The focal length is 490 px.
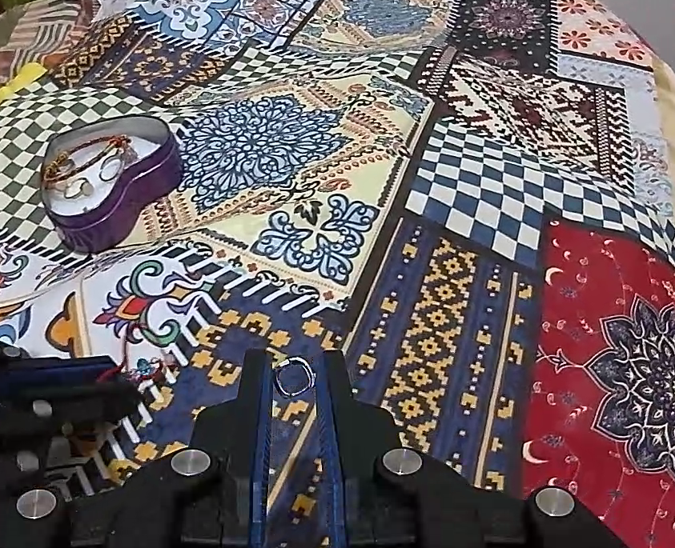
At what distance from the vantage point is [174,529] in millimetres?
64

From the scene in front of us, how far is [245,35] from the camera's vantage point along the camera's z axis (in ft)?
1.698

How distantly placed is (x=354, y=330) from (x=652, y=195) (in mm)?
352

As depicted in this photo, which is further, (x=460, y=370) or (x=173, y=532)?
(x=460, y=370)

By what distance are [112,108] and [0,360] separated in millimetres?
314

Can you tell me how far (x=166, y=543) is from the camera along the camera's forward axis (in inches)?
2.38

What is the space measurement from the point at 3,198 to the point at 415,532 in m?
0.379

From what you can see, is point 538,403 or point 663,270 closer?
point 538,403

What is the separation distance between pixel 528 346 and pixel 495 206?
91mm

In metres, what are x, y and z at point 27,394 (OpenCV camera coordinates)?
(-0.108, 0.045, 0.147)

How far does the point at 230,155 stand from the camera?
1.070 feet

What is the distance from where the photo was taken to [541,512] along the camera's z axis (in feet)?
0.226

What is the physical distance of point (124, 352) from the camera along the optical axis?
20.3 cm

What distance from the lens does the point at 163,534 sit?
6.2 cm

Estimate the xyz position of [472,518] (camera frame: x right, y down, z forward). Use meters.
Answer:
(0.021, 0.037, 0.067)

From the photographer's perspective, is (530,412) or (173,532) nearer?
(173,532)

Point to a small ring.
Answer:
(293, 378)

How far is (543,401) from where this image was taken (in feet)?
0.704
